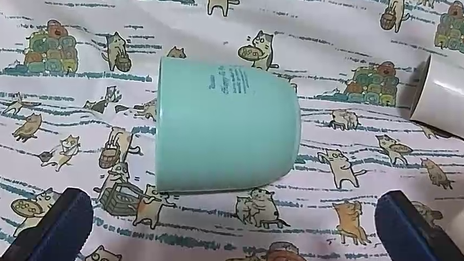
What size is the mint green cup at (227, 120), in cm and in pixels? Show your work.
Actual span ≈ 8.0 cm
Endpoints: (225, 189), (230, 65)
Span in pixels = √((230 − 225)² + (189 − 65)²) = 124 px
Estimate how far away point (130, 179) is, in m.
0.23
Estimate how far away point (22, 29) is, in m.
0.34
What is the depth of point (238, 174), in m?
0.21
